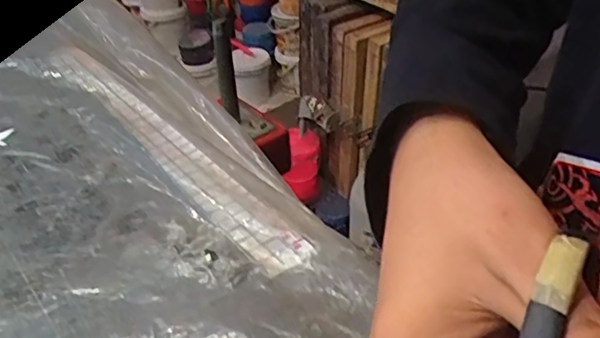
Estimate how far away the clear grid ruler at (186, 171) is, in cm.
39.1
